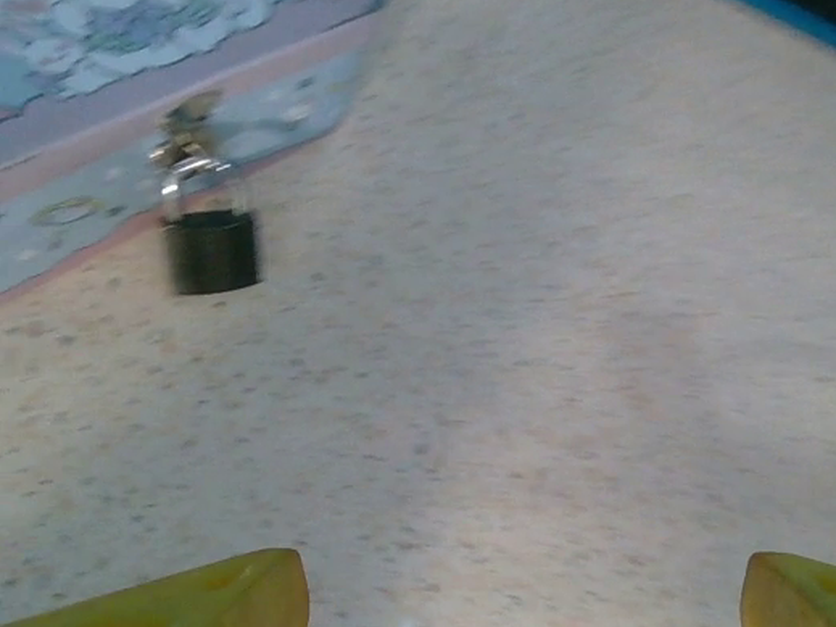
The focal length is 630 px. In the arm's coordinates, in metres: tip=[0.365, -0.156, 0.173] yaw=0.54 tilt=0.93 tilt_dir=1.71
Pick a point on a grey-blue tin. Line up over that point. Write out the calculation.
Grey-blue tin: pixel (160, 66)
Where the gripper would land: (317, 586)
Offset right in the picture ≈ -0.076 m
Offset up in the picture ≈ 0.140 m
Picture right, in the arm's axes = (cos(yaw), sin(yaw)) = (cos(0.54), sin(0.54)) = (0.858, 0.514)
Picture up, in the arm's axes = (-sin(yaw), cos(yaw)) = (-0.514, 0.858)
Move = offset right * picture right + offset up * picture up = -0.076 * (0.858, 0.514) + 0.140 * (-0.514, 0.858) = (-0.137, 0.081) m
Goal = tip + move = (0.365, -0.156) + (-0.137, 0.081) = (0.228, -0.075) m
Length of the move = sqrt((-0.137)^2 + 0.081^2) = 0.159 m
Lined up already (within 0.02 m)? 0.159 >= 0.02, so no
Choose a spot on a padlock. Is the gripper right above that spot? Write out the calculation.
Padlock: pixel (208, 236)
Where the gripper would land: (317, 586)
Offset right in the picture ≈ -0.057 m
Offset up in the picture ≈ 0.116 m
Picture right, in the arm's axes = (cos(yaw), sin(yaw)) = (cos(0.54), sin(0.54)) = (0.858, 0.514)
Picture up, in the arm's axes = (-sin(yaw), cos(yaw)) = (-0.514, 0.858)
Move = offset right * picture right + offset up * picture up = -0.057 * (0.858, 0.514) + 0.116 * (-0.514, 0.858) = (-0.109, 0.070) m
Goal = tip + move = (0.365, -0.156) + (-0.109, 0.070) = (0.256, -0.086) m
Length of the move = sqrt((-0.109)^2 + 0.070^2) = 0.130 m
Lined up (within 0.02 m)? 0.130 >= 0.02, so no
